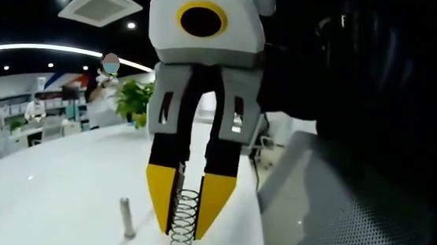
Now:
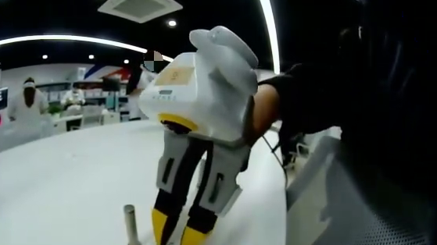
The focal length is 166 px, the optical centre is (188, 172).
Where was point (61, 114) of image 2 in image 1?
[22, 128]
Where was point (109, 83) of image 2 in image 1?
[68, 92]
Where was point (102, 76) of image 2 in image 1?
[62, 84]
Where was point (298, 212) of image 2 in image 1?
[273, 216]
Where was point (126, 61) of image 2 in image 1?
[85, 67]
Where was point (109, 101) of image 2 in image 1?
[69, 110]
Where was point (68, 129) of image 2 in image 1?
[30, 143]
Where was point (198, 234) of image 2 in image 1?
moved
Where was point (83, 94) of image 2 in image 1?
[43, 105]
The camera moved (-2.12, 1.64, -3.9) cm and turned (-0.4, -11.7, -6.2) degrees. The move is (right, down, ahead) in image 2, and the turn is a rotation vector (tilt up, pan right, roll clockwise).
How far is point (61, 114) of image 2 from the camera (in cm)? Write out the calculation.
In image 1: (22, 128)
Lens distortion: too large to triangulate
Estimated depth ≈ 219.6 cm
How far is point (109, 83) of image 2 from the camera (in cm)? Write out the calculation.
In image 1: (68, 92)
Lens distortion: too large to triangulate
Estimated depth ≈ 322.4 cm
